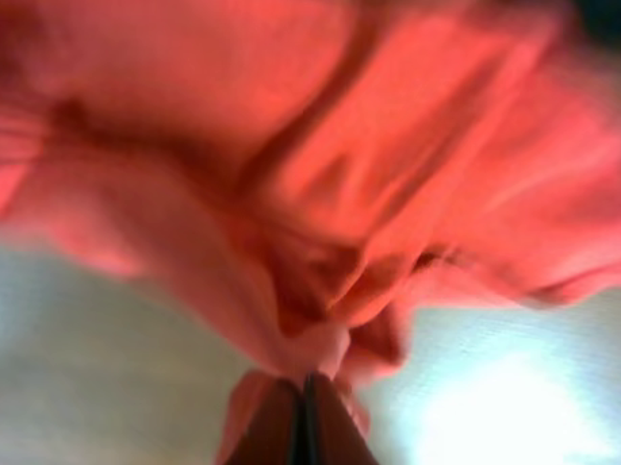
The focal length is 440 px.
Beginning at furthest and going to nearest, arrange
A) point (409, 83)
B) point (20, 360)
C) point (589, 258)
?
point (20, 360)
point (589, 258)
point (409, 83)

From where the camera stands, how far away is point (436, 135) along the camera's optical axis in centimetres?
22.5

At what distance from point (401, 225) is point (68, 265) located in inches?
7.61

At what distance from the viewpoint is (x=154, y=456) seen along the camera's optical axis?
280mm

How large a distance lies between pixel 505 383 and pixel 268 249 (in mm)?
166

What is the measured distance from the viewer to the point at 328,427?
67mm

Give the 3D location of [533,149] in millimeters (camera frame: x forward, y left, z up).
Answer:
(229, -115, 43)

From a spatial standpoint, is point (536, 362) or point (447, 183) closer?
point (447, 183)

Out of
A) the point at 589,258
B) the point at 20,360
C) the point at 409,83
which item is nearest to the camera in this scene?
the point at 409,83

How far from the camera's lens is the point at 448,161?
22.9cm

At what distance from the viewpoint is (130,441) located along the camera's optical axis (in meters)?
0.278

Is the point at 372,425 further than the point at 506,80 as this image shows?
Yes

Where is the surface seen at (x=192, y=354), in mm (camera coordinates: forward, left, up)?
(265, 72, -75)

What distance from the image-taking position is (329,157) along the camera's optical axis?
22.7 cm

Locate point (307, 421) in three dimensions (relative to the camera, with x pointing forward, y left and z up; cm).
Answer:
(7.2, 0.0, -3.1)

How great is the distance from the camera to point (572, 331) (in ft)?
0.857

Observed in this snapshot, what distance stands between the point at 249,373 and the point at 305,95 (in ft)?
0.543

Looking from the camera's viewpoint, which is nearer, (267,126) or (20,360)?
(267,126)

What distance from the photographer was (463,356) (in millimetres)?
264

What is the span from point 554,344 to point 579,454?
0.080 meters

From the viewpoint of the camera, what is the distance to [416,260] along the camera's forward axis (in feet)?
0.803

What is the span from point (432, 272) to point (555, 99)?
0.109 meters

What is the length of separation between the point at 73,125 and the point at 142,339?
0.424ft
